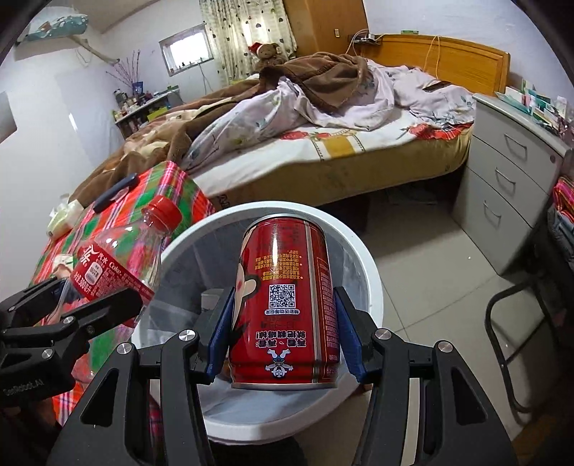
Query: From the camera, how far is the surface at (126,348), in mm? Digits only.
Result: 61
Query: Need to know if the surface at (321,242) is further from the camera than the surface at (150,112). (yes/no)
Result: No
Query: Is the surface at (262,427) more in the foreground than the surface at (305,190)? (yes/no)
Result: Yes
Query: Kindly provide the distance between the surface at (321,242) and the surface at (262,427). (in mm) Digits only.
Result: 123
Query: Could you estimate how far the surface at (377,352) is from the camera, in mm? Digits only.
Result: 67
Query: Estimate the camera's range to the surface at (429,328). (in mm) Digits only.
Result: 524
